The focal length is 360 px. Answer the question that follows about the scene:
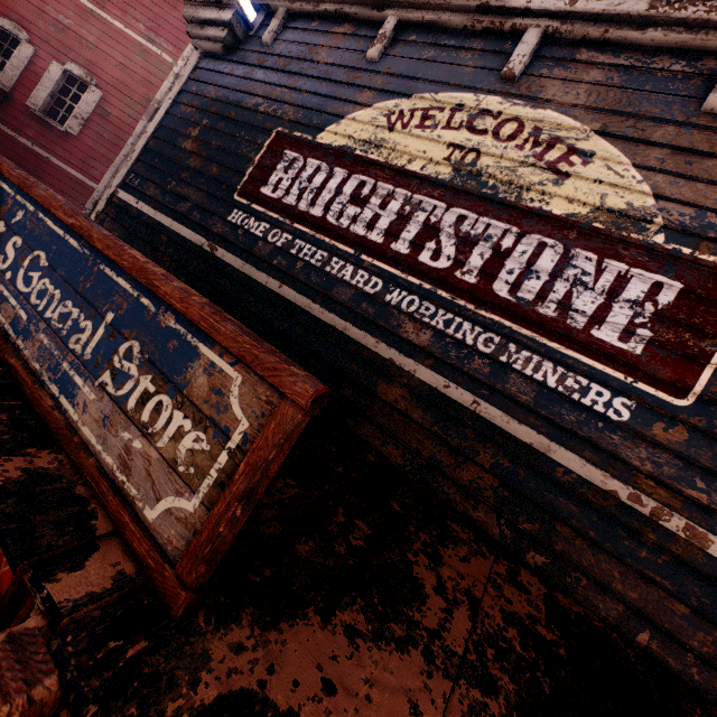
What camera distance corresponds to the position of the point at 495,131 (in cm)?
342

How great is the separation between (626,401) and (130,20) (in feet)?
47.0

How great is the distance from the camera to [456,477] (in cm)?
282

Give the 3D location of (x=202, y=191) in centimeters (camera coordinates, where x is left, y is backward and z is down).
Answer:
(212, -486, -227)

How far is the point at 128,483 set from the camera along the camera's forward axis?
142 centimetres

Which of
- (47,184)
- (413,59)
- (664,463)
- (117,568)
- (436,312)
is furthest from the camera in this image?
(47,184)

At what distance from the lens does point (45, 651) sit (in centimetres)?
99

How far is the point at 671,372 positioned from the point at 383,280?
2.34 m

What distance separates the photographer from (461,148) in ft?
11.6

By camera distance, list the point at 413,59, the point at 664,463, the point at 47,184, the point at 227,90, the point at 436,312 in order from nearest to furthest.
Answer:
the point at 664,463
the point at 436,312
the point at 413,59
the point at 227,90
the point at 47,184

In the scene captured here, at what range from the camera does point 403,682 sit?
1.32 m

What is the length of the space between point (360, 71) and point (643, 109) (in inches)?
119

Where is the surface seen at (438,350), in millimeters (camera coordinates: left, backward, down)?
(-698, -3123, -73)

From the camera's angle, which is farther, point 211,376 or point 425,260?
point 425,260

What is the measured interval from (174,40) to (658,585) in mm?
14349

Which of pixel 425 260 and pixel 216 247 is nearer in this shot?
pixel 425 260

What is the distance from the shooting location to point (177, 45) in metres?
9.78

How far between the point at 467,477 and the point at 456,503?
8.5 inches

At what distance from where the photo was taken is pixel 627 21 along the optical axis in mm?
3068

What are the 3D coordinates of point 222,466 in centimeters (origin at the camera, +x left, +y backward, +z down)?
(48, -127, 38)

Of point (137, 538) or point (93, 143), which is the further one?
point (93, 143)

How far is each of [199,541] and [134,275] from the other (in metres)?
1.23

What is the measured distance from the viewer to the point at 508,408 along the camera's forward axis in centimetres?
281
